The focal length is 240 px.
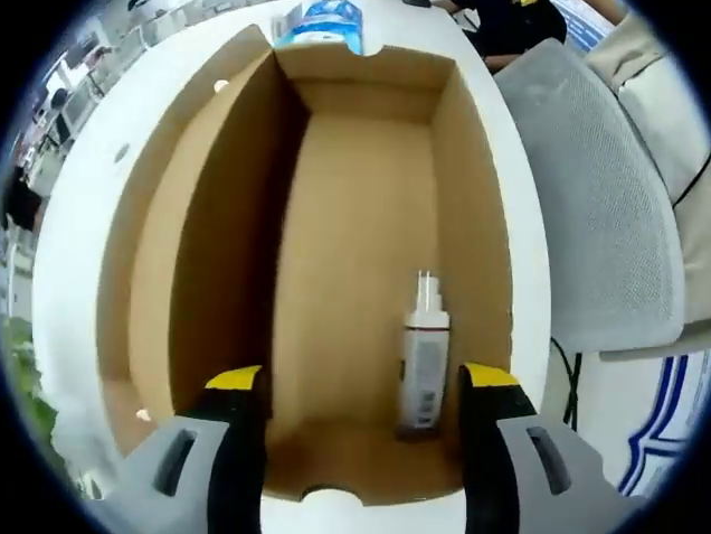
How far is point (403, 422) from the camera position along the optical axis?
0.131 meters

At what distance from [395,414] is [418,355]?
61 millimetres

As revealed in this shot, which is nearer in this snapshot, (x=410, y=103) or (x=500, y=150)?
(x=410, y=103)

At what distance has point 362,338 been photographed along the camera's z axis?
0.166 metres

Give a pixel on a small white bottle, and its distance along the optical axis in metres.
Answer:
[423,362], 0.137 metres

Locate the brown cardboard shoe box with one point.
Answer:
[365, 187]

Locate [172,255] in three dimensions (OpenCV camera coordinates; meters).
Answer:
(-0.086, -0.005, 0.087)

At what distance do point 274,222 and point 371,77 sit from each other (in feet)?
0.502

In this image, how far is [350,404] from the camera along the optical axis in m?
0.156

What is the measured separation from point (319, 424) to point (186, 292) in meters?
0.133

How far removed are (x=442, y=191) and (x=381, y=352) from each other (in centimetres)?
13.3

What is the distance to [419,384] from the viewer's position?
133 mm

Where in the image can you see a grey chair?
[606, 212]

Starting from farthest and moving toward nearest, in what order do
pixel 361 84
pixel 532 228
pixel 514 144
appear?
pixel 514 144, pixel 532 228, pixel 361 84

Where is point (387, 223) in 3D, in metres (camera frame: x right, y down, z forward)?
(0.025, -0.035, 0.185)

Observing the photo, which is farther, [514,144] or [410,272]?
[514,144]

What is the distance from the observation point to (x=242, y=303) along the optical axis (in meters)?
0.148

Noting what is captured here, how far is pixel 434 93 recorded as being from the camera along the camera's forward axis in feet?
0.542

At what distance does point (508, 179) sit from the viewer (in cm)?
20.5

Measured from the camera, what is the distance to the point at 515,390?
0.067 meters
